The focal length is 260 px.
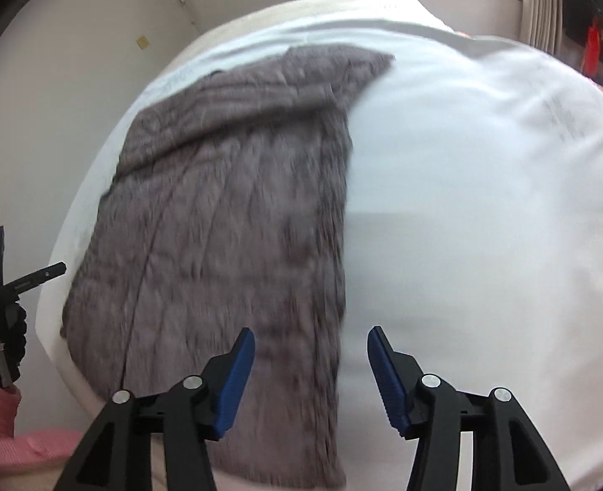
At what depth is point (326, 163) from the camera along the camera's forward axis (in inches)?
8.15

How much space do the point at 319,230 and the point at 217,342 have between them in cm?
11.0

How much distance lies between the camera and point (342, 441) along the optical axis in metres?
0.127

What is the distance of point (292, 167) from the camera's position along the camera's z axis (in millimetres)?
215

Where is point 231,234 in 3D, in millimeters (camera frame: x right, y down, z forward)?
(-58, -10, 206)

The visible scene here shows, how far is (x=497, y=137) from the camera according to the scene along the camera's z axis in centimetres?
18.8

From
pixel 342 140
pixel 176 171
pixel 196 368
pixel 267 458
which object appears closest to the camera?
pixel 267 458

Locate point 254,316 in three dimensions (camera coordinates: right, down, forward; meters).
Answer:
(-0.033, 0.049, 0.171)

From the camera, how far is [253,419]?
13.9cm

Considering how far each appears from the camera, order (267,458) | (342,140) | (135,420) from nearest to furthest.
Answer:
(135,420) < (267,458) < (342,140)

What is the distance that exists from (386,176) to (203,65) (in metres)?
0.598

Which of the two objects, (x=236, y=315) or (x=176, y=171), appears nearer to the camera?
(x=236, y=315)

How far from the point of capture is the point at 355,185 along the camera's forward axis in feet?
0.667

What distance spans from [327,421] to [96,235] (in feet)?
1.313

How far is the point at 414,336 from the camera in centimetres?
14.4

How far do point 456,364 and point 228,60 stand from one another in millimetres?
638

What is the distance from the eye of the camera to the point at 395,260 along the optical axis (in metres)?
0.169

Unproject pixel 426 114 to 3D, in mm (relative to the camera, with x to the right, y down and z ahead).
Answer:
(127, -139, 220)

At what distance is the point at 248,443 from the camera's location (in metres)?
0.132

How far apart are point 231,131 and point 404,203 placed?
8.07 inches

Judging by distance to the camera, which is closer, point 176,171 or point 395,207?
point 395,207

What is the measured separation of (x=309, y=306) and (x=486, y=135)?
23.8 centimetres
